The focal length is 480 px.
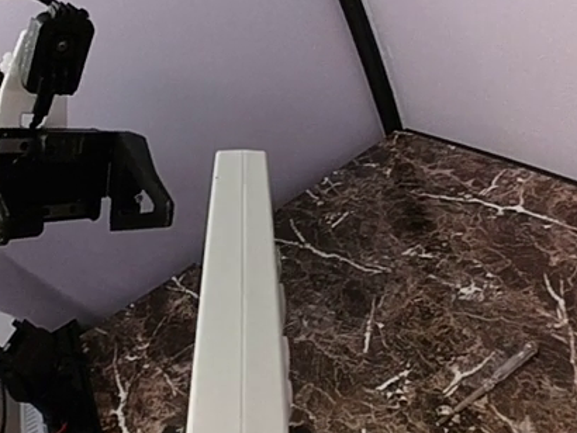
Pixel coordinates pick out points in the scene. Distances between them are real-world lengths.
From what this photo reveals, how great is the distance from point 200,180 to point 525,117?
539 millimetres

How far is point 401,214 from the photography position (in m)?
0.71

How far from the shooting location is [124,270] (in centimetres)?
79.0

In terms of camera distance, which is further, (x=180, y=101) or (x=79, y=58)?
(x=180, y=101)

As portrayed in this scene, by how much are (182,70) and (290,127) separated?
0.754 ft

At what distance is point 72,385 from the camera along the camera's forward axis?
1.997 ft

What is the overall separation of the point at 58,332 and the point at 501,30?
2.835ft

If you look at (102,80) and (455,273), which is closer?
(455,273)

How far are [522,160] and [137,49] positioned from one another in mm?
636

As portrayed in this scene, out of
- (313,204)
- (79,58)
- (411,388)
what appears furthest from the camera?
(313,204)

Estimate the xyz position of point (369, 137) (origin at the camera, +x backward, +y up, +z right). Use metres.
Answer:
(-0.974, 0.162, 0.167)

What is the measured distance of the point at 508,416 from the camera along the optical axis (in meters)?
0.40

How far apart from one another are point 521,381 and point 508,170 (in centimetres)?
37.3

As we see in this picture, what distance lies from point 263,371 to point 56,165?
247mm

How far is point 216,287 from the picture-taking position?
0.11 meters

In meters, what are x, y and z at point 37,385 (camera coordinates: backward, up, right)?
(-0.528, -0.219, -0.313)

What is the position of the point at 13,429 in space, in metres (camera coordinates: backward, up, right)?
(-0.587, -0.323, -0.400)

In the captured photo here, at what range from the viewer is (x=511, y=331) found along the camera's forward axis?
1.551 feet

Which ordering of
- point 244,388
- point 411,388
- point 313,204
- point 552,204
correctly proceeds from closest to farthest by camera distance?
point 244,388 < point 411,388 < point 552,204 < point 313,204

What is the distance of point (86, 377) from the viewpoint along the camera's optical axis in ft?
2.11

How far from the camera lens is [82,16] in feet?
0.79

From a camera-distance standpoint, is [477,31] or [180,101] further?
[180,101]

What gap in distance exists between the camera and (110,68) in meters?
0.68
